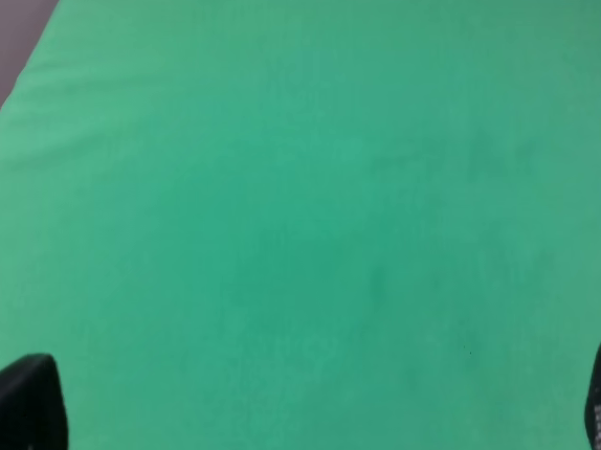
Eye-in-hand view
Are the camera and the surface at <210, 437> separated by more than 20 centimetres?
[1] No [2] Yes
[2] Yes
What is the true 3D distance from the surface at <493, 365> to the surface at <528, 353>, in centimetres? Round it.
2 centimetres
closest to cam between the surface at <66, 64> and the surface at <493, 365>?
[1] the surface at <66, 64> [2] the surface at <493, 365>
[2] the surface at <493, 365>
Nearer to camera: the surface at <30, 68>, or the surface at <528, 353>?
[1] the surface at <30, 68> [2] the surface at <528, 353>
[2] the surface at <528, 353>
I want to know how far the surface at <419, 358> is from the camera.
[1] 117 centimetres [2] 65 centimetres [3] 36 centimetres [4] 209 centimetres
[3] 36 centimetres
